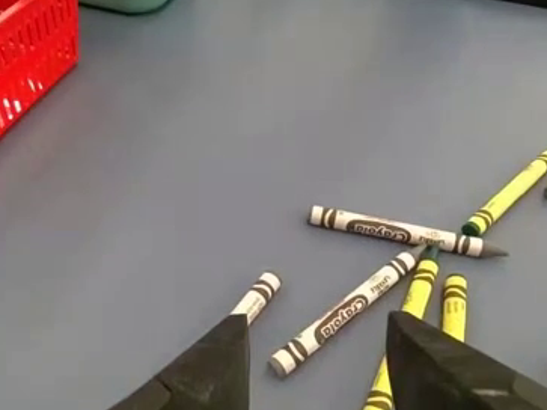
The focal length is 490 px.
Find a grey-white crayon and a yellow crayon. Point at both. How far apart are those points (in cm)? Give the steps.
Grey-white crayon: at (329, 217), depth ~ 22.5 cm
Yellow crayon: at (501, 202), depth ~ 23.4 cm
Difference across the image ~ 8.4 cm
Depth difference = 23.4 - 22.5 = 0.9 cm
Straight-line distance = sqrt(difference across the image**2 + depth difference**2) = sqrt(8.4**2 + 0.9**2) = 8.4 cm
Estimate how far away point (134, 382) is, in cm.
17.9
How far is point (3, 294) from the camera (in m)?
0.200
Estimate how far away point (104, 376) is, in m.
0.180
